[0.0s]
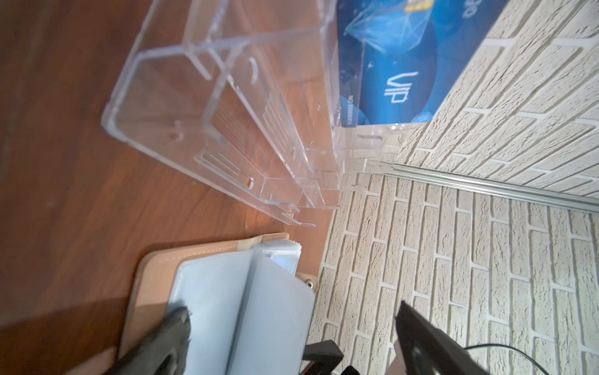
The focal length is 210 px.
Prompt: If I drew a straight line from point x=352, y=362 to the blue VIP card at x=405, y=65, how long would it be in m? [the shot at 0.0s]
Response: 0.729

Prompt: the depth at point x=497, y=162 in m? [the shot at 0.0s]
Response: 0.586

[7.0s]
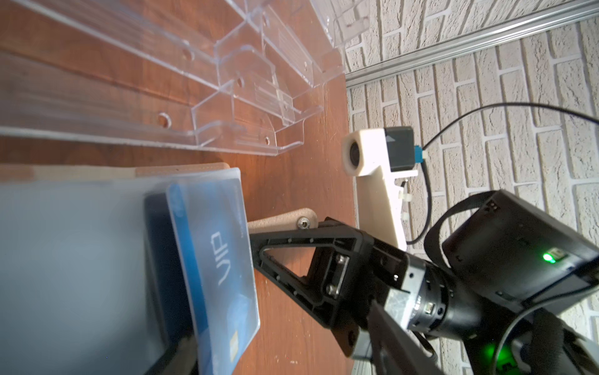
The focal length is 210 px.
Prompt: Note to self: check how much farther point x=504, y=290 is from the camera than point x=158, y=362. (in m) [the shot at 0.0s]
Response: 0.511

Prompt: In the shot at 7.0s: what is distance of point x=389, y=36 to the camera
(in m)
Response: 0.536

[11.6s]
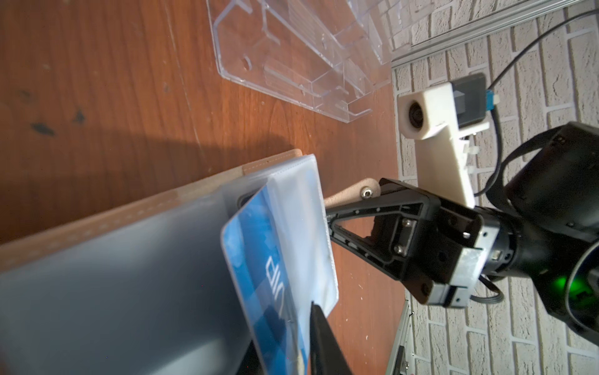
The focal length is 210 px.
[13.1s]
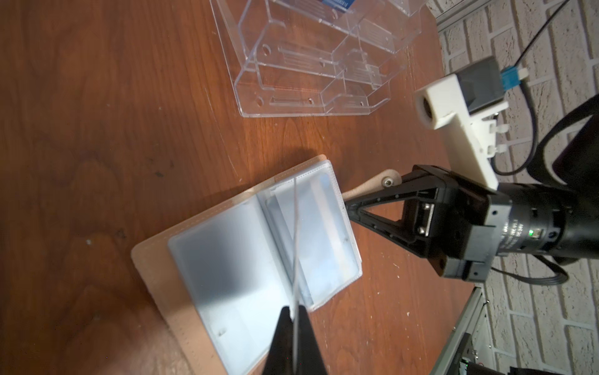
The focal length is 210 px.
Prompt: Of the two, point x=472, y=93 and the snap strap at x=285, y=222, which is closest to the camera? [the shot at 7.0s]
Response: snap strap at x=285, y=222

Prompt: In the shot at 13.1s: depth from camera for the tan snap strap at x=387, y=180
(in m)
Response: 0.200

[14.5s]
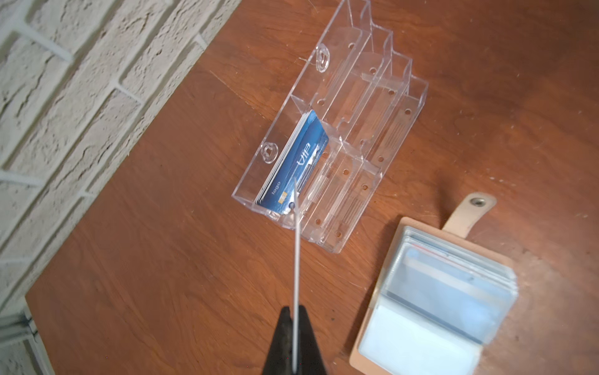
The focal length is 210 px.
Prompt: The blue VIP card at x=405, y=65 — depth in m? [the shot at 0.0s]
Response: 0.092

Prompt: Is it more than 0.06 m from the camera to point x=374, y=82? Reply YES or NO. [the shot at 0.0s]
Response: YES.

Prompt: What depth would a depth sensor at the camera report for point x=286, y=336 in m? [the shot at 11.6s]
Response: 0.074

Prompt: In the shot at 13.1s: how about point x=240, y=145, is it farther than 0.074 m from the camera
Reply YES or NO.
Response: YES.

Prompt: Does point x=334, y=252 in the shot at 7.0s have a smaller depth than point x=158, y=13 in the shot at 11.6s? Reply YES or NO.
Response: NO.

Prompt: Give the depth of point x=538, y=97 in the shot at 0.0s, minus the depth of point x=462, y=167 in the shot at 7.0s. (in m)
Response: -0.156

